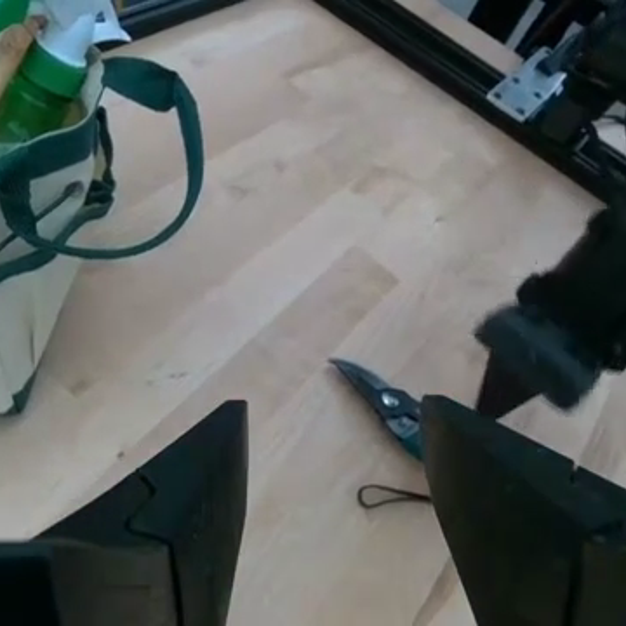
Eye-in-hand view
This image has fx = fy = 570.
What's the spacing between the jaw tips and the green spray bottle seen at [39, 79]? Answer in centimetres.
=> Close to 25.8 centimetres.
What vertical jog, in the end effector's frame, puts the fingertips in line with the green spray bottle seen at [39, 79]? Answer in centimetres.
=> The gripper should go 7.3 centimetres up.
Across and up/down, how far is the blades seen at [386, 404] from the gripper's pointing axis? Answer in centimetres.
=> Move the gripper 6.3 centimetres to the right and 12.9 centimetres down.
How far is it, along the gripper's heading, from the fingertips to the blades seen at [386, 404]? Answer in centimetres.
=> About 24.2 centimetres along the axis.
